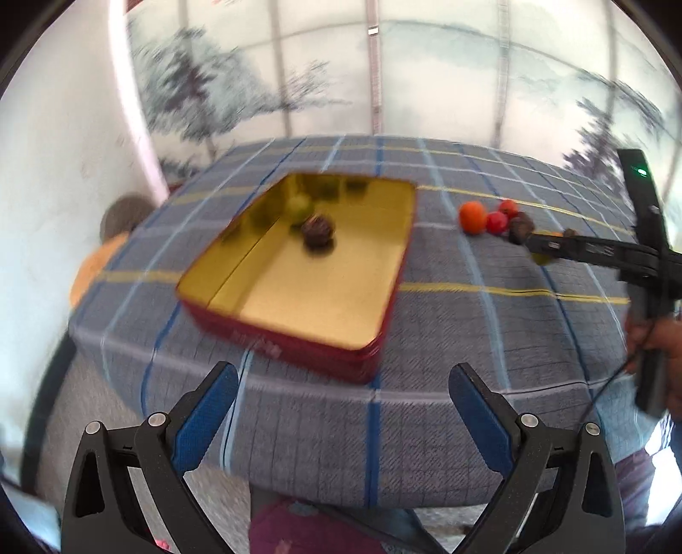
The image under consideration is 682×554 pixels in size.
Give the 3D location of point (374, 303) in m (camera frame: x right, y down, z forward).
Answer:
(0.029, 0.013, 0.235)

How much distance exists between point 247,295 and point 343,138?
55.1cm

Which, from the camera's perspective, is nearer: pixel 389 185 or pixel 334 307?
pixel 334 307

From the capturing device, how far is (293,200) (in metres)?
0.308

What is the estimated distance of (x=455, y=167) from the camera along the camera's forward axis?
0.452 m

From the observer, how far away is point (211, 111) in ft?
3.435

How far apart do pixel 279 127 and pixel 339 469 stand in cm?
138.0

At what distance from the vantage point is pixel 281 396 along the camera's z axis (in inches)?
7.08

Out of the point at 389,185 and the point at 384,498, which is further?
the point at 389,185

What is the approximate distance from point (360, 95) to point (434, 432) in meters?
1.096

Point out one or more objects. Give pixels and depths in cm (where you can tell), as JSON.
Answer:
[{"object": "tin", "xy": [307, 290], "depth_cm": 25.0}, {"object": "white wall", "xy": [56, 171]}, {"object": "green fruit", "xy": [299, 208], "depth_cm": 30.6}, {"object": "orange seat", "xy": [92, 273]}, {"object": "painted folding screen", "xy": [384, 85], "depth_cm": 75.7}, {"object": "dark brown fruit", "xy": [318, 230], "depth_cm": 28.2}]

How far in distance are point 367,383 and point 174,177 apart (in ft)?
6.079

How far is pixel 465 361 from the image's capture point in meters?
0.187

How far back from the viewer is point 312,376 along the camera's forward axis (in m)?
0.190

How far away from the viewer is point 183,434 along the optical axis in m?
0.058

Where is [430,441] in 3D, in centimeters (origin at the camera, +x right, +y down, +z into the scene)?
(6.0, 10.4, 15.0)

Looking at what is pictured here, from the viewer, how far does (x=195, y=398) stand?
0.240ft

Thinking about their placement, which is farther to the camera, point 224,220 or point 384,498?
point 224,220
